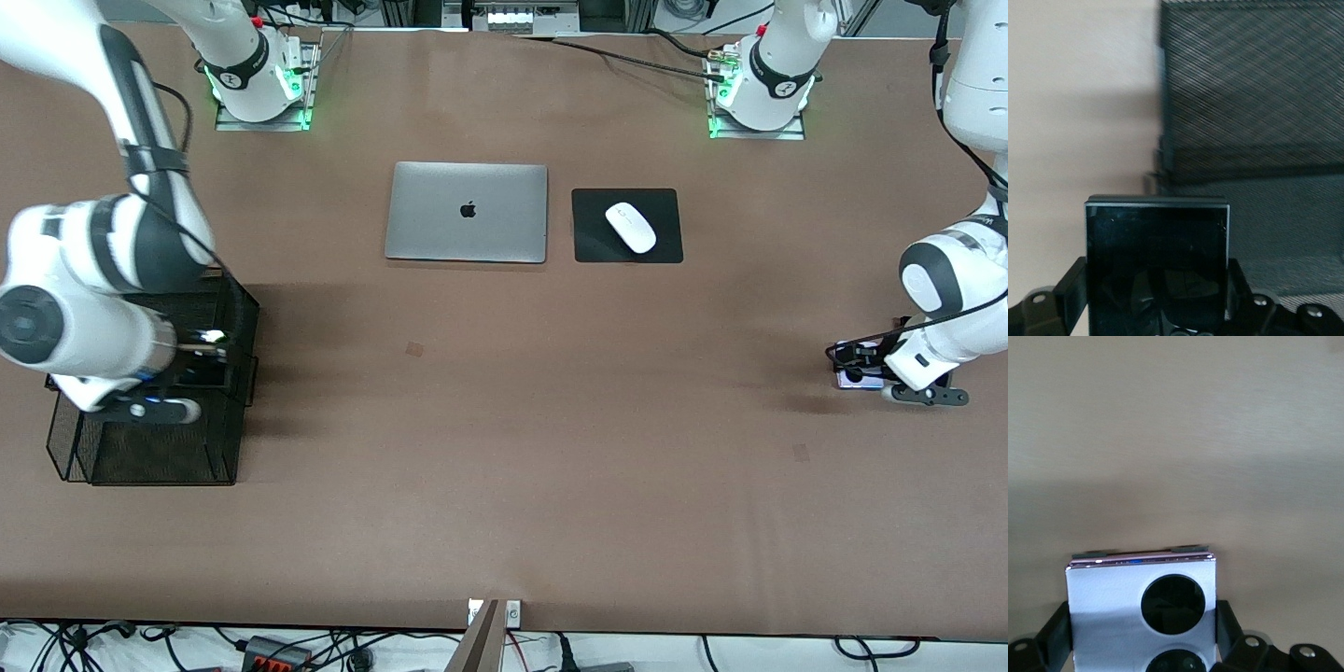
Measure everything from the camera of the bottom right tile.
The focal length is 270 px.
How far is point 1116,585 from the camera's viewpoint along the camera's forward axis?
0.129 meters

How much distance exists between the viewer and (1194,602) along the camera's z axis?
0.133 meters

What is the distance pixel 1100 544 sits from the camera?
14.0cm

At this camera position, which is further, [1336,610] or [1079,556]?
[1336,610]

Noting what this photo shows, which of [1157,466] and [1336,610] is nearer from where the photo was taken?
[1157,466]

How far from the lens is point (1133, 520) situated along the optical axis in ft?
0.462

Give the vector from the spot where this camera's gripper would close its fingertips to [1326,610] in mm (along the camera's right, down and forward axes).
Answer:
(107, -1, 0)

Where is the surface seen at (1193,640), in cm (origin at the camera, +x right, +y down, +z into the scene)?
(0.9, 6.9, 13.6)

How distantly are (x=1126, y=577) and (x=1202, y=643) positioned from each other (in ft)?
0.171

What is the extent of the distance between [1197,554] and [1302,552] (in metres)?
0.064

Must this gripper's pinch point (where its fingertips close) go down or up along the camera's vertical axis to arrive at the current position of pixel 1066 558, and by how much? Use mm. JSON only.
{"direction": "up", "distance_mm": 35}

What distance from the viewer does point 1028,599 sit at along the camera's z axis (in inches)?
5.45

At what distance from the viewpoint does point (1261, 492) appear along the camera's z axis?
0.148 m

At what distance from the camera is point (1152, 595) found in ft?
0.429

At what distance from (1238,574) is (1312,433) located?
0.087 metres

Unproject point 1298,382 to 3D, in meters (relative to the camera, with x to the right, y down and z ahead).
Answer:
(0.063, -0.063, 0.143)

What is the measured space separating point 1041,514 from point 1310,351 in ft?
0.528

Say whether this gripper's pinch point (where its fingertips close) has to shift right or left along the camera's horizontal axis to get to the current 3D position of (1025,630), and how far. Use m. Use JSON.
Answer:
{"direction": "left", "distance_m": 0.063}

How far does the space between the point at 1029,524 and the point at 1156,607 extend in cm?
7.7

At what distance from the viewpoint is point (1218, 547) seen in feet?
0.489

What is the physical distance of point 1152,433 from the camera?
0.136 m

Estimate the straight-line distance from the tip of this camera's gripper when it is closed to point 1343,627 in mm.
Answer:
120

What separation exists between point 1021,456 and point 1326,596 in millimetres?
184

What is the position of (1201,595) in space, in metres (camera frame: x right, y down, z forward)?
(0.012, 0.045, 0.134)

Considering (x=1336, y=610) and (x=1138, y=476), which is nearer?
(x=1138, y=476)
